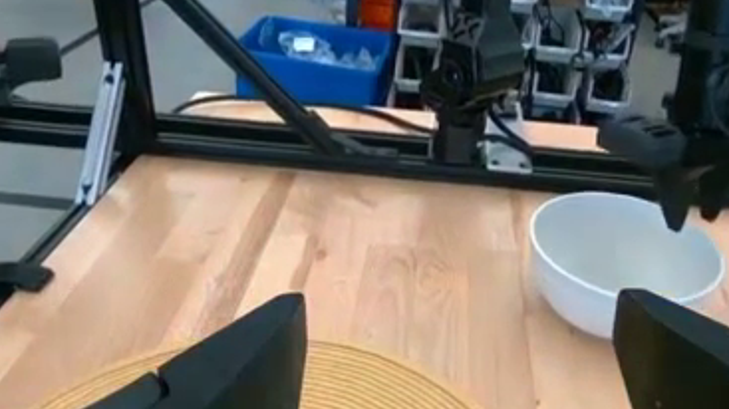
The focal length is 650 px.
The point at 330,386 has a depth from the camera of 456 millimetres.
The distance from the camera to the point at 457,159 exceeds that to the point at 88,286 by 162 millimetres.
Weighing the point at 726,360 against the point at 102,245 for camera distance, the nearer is the point at 726,360.
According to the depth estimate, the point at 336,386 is 456 millimetres from the camera.
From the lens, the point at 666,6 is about 3528 millimetres away.
